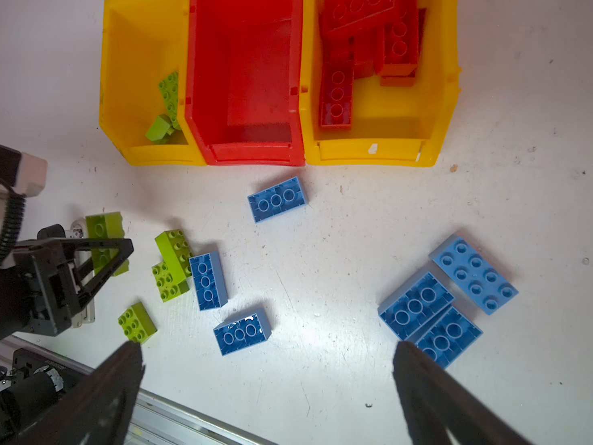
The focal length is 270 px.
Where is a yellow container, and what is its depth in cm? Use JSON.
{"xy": [402, 117], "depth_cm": 28.5}
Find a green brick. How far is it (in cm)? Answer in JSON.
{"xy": [138, 326], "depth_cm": 37.6}
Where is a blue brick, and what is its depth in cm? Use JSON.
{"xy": [469, 270], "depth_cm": 25.0}
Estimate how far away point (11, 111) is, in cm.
50.4
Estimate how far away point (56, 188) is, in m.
0.461
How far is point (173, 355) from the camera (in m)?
0.380
